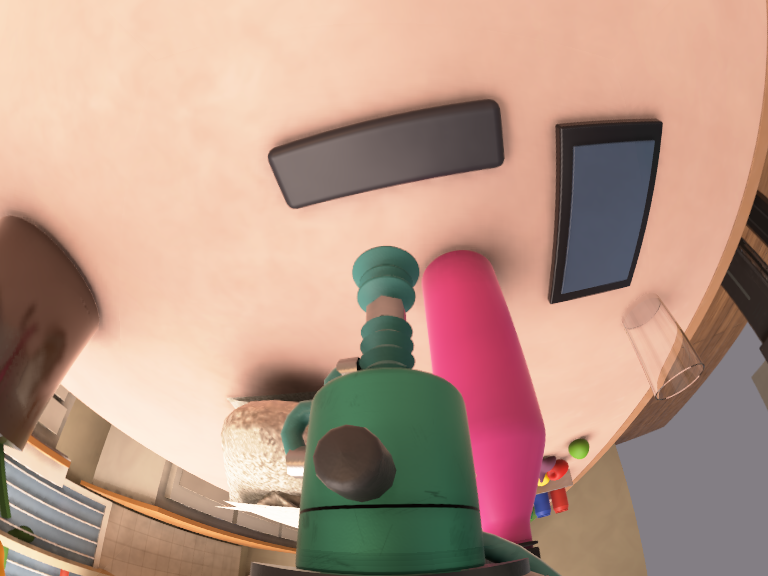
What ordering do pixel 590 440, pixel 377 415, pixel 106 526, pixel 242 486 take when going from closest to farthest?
1. pixel 377 415
2. pixel 242 486
3. pixel 590 440
4. pixel 106 526

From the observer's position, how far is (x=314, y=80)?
0.184 meters

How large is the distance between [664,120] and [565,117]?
101 millimetres

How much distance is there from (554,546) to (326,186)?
3.626 metres

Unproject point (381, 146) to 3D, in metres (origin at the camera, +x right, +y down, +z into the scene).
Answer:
(-0.002, -0.090, 0.203)

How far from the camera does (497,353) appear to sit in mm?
195

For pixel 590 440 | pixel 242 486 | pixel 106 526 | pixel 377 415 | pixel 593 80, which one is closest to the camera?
pixel 377 415

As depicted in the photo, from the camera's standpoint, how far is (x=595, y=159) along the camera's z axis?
0.204 meters

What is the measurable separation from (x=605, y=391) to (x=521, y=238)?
0.397 metres

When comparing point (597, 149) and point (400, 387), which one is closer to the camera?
point (400, 387)

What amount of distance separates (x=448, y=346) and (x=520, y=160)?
144 millimetres

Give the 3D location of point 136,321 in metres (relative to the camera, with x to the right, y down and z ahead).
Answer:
(-0.309, 0.042, 0.342)

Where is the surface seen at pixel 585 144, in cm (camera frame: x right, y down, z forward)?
(14.6, -10.4, 19.9)

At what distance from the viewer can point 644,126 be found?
18.2 centimetres

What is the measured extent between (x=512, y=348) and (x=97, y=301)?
459mm

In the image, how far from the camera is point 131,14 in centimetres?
13.1

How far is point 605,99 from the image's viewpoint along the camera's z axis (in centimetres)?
18.2

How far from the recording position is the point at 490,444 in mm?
157

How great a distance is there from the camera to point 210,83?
0.178 metres

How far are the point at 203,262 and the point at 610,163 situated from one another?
1.169 ft

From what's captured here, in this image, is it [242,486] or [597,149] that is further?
[242,486]

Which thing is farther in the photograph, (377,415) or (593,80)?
(593,80)

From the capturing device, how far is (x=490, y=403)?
0.171 metres
